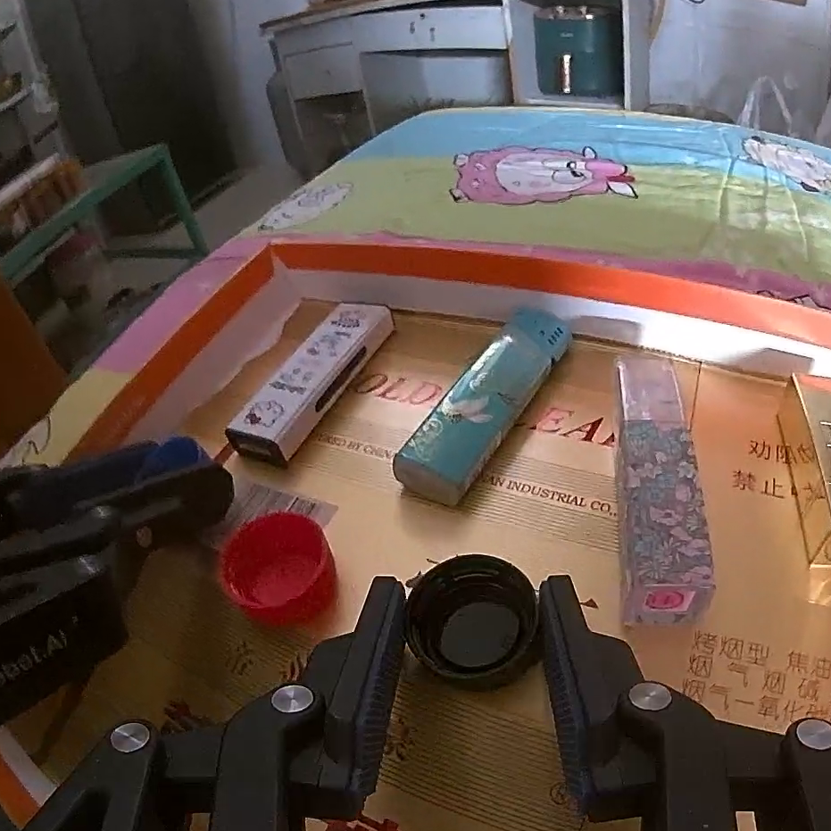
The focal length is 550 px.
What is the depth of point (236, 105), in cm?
214.2
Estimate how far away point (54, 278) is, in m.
1.456
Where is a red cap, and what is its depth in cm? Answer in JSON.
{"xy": [275, 562], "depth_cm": 14.2}
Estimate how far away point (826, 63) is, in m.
1.146
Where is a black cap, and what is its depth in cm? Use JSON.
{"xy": [474, 622], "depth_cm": 11.9}
